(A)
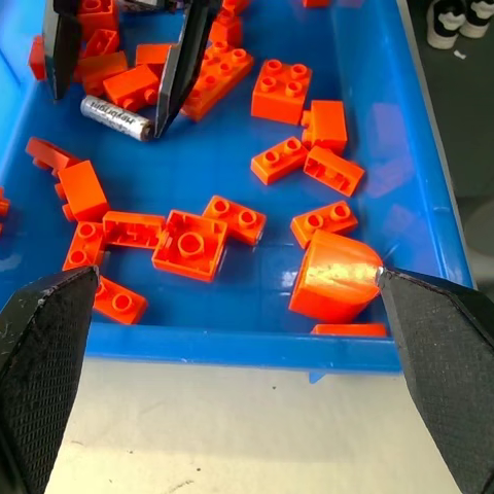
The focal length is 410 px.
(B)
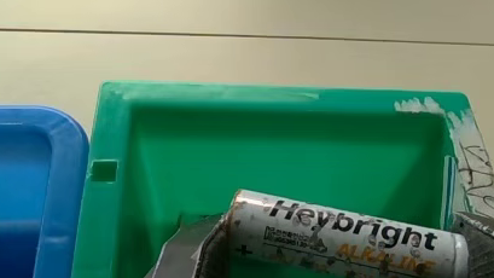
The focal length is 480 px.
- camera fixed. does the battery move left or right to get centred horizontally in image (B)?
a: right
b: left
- b
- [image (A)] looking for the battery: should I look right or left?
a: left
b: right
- a
